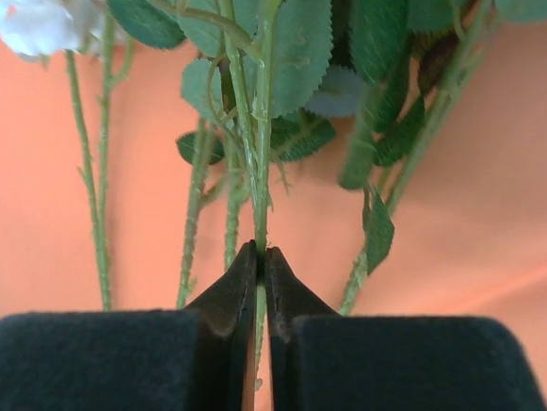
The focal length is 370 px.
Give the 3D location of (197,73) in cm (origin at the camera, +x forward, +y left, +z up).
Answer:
(13.2, 2.7, 4.7)

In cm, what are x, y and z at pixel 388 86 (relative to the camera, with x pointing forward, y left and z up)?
(12.9, -4.0, 4.1)

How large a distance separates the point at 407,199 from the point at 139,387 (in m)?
0.145

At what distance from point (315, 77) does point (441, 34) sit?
2.17 inches

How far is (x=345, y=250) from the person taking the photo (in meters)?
0.172

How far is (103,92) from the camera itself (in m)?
0.199

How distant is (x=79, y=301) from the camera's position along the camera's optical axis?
0.839 ft

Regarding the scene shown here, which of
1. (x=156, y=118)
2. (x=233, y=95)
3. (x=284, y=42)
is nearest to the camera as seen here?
(x=284, y=42)

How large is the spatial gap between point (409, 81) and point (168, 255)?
155 mm

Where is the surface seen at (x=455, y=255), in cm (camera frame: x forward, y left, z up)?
(15.5, -7.6, -2.1)

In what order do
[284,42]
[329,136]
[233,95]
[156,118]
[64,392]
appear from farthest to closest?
[156,118] > [329,136] > [233,95] > [284,42] > [64,392]

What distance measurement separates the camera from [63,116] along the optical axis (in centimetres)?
22.3

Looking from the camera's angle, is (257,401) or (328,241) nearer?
(328,241)

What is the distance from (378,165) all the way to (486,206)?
0.045m

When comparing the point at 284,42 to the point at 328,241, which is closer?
the point at 284,42

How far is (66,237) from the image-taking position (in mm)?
246

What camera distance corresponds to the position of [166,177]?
0.666 ft

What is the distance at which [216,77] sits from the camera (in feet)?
0.426

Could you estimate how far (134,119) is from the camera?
203 millimetres

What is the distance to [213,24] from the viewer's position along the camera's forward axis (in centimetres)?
11.2

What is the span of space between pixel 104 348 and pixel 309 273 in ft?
0.505

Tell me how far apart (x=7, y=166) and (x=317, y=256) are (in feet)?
0.745
